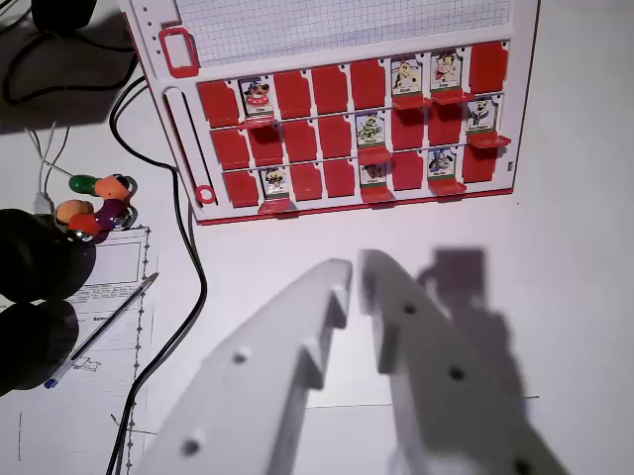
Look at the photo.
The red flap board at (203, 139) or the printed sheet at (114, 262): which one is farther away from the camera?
the printed sheet
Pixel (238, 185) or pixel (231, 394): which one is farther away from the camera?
pixel (238, 185)
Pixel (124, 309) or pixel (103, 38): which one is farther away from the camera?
pixel (103, 38)
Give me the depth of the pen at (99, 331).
33.4 cm
